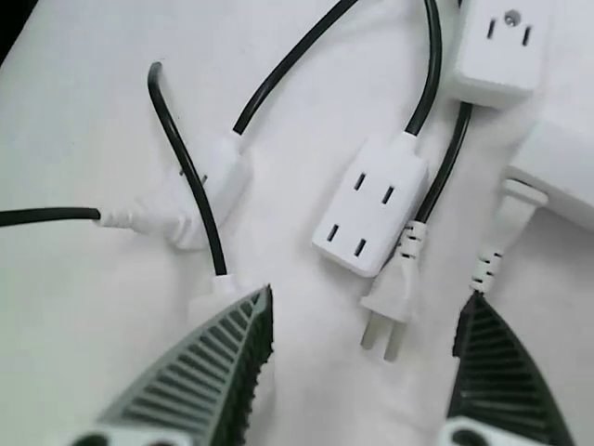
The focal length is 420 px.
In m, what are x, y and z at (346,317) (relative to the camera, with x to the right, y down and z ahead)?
(0.023, 0.038, 0.160)

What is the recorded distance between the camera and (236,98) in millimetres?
200

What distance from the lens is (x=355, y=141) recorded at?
173 mm

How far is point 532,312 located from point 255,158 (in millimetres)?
119

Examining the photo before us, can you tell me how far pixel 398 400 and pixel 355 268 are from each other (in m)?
0.05

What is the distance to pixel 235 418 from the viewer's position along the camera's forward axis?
0.09 metres

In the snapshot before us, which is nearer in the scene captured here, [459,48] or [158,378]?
[158,378]

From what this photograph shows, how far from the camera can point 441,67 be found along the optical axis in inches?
6.23

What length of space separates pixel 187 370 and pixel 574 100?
0.460 feet

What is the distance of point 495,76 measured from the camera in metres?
0.14

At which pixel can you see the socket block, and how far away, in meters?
(370,209), 0.153 meters

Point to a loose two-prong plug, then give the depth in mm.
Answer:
(390, 308), 152 mm

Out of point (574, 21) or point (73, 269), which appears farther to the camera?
point (73, 269)

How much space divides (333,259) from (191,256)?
0.07 metres

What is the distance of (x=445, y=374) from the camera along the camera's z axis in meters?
0.15

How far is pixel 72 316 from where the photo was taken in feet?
0.66

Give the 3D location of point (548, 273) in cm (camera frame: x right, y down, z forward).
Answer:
(8.5, 1.8, 13.8)

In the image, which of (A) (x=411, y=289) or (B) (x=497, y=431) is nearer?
(B) (x=497, y=431)

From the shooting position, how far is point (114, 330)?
19.1 cm
